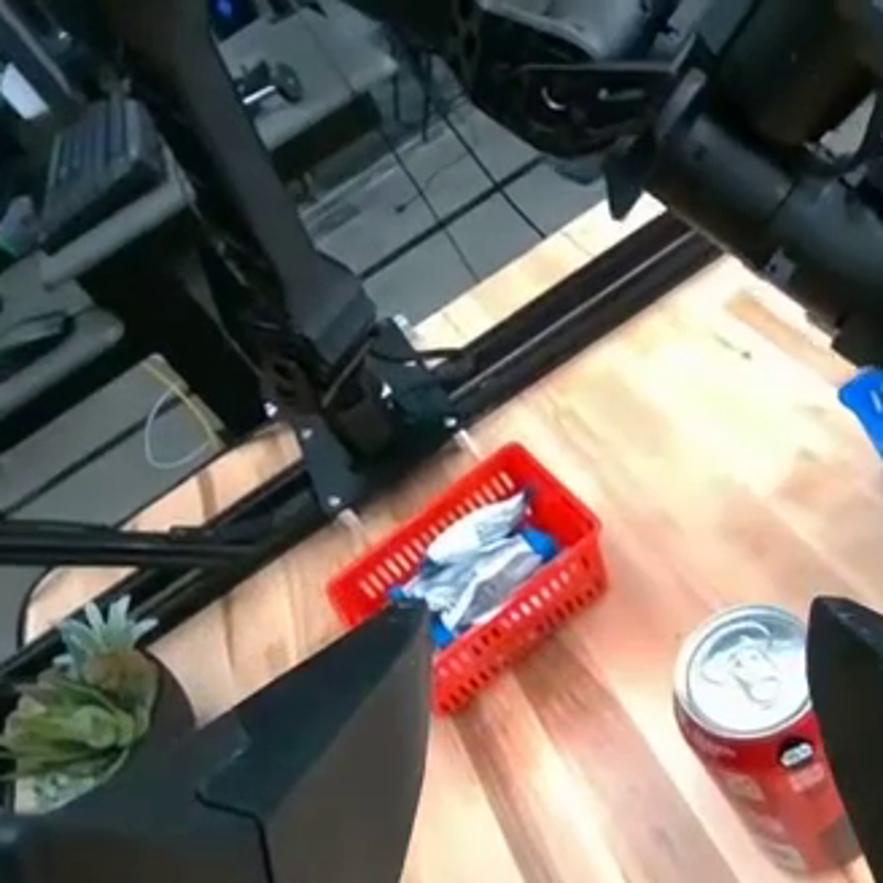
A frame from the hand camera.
(1) What's the left/right, up/down, in/out move that gets the jaws onto the red can?
Solution: 5.6 centimetres right, 12.5 centimetres down and 16.1 centimetres forward from the fingertips.
